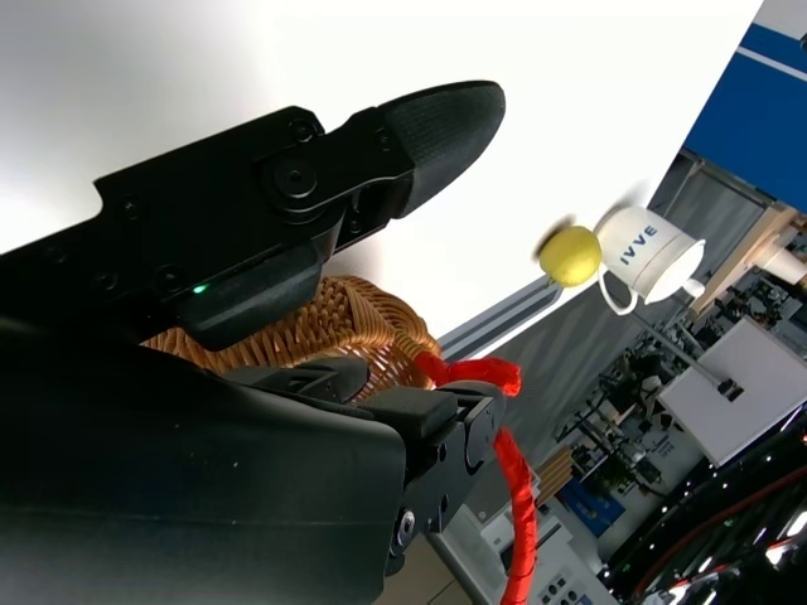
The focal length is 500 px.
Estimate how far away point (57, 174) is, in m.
0.194
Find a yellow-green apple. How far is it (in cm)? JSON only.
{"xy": [571, 253], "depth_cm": 51.4}
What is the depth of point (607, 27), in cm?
33.3
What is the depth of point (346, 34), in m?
0.227
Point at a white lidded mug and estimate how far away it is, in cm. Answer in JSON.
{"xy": [644, 259], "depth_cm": 55.5}
